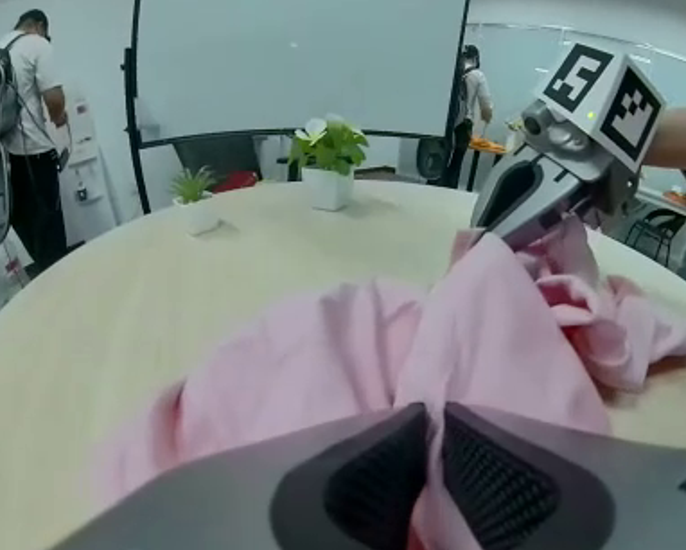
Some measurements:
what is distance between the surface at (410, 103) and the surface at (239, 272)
1025 mm.

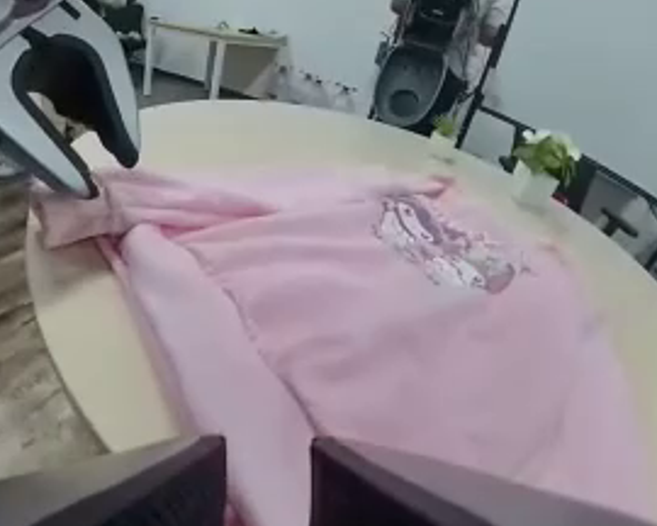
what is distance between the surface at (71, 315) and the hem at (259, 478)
138 mm.

